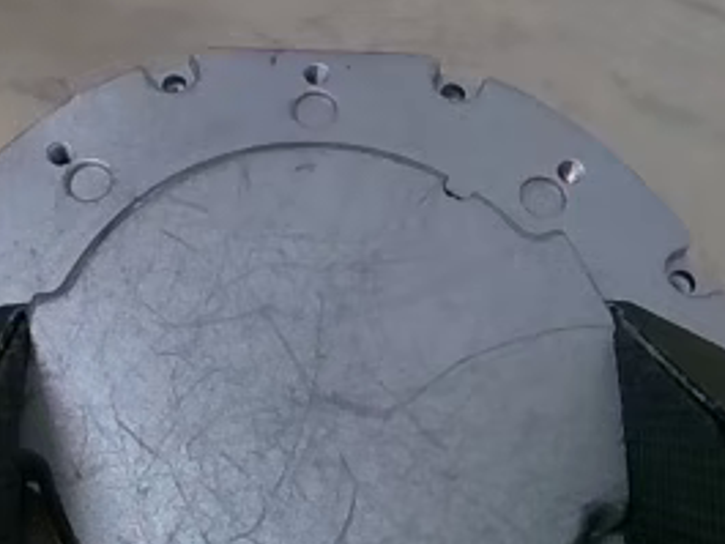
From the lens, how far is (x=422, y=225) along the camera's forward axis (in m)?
0.107

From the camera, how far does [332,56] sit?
11.4 cm

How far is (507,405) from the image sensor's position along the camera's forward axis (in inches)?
4.00

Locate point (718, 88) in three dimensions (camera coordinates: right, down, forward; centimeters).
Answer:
(5.0, -2.6, 16.1)

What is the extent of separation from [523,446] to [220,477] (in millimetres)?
27

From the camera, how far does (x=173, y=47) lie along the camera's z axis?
0.509ft

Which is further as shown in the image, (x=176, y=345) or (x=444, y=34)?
(x=444, y=34)

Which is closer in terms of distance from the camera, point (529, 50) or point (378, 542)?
point (378, 542)

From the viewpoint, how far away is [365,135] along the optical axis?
11.0 cm

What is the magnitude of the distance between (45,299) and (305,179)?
28mm

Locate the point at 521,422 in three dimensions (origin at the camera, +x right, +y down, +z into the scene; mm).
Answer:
(14, 13, 101)

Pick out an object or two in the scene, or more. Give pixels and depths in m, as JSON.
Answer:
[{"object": "round grey metal lid", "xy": [313, 433], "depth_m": 0.098}]

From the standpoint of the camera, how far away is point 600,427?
0.102 metres

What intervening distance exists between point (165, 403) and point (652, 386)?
1.64 inches

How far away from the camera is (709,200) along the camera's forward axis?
0.503ft

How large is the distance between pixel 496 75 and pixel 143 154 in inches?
2.69

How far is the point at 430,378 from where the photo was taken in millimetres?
102
